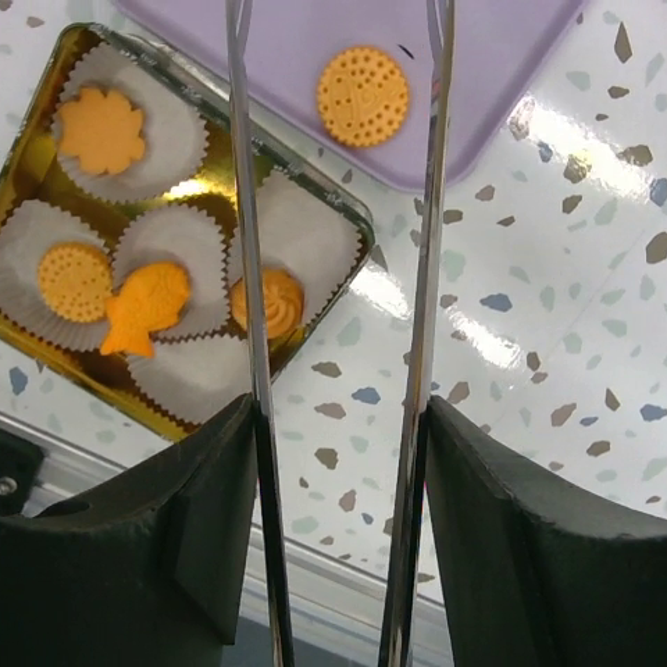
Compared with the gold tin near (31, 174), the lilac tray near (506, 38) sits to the right in the photo.
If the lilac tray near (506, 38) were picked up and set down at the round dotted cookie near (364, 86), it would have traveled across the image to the left.
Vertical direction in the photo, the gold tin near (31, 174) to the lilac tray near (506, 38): up.
